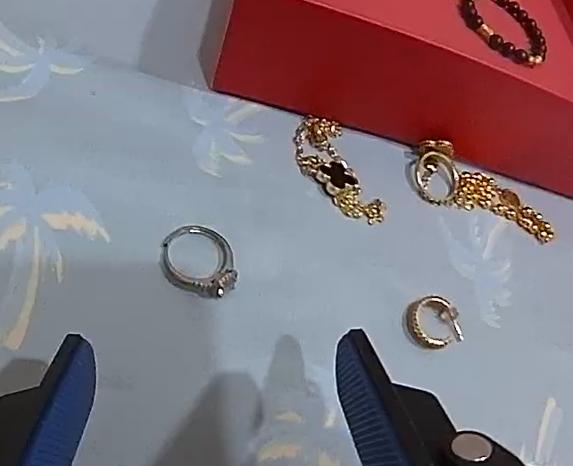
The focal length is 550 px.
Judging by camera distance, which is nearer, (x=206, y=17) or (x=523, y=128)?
(x=523, y=128)

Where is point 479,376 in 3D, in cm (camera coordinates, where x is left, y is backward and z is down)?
(-6.6, -17.3, 4.8)

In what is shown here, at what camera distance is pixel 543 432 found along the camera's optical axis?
17.0cm

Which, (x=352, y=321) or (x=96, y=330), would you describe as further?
(x=352, y=321)

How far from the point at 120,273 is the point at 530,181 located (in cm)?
17.6

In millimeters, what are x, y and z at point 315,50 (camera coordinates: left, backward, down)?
(-11, -179, -61)

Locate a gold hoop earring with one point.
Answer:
[433,322]

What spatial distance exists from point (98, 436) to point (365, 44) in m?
0.144

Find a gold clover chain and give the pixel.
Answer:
(335, 173)

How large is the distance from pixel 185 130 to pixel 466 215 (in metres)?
0.112

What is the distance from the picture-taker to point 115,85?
0.186 metres

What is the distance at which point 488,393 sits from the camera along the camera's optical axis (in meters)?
0.171

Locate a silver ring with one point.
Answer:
(201, 264)

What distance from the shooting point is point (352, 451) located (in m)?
0.148

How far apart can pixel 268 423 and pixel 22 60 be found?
15.2cm

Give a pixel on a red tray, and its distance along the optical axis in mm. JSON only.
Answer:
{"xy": [355, 48], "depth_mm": 176}

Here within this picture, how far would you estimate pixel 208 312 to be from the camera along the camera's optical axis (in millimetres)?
156

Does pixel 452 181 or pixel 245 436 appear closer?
pixel 245 436

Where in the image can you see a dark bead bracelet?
(502, 26)

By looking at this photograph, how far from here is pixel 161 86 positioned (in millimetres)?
192

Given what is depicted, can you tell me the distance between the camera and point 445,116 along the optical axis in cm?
19.9

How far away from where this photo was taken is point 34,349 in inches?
5.28
